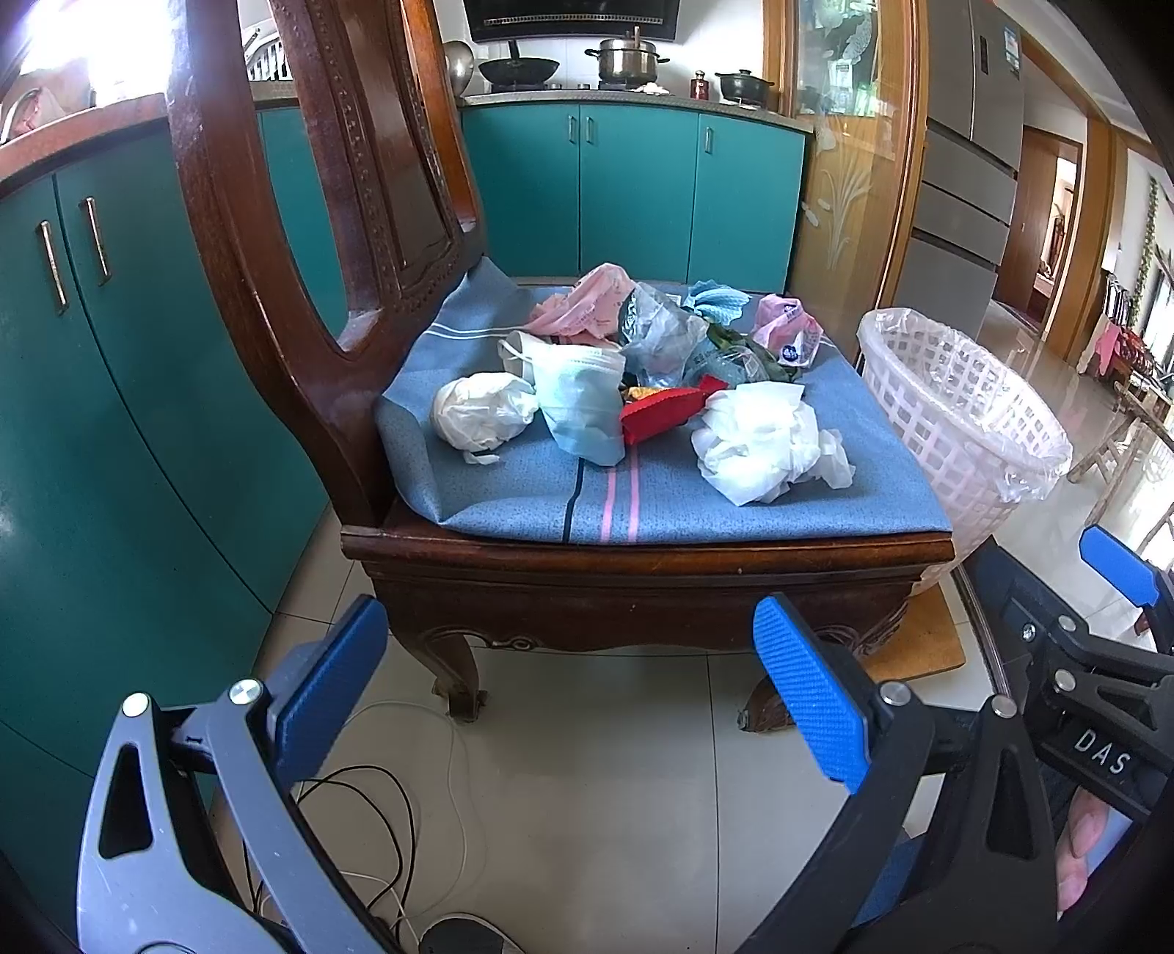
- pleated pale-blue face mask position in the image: column 579, row 404
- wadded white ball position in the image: column 478, row 410
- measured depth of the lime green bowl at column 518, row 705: no lime green bowl in view
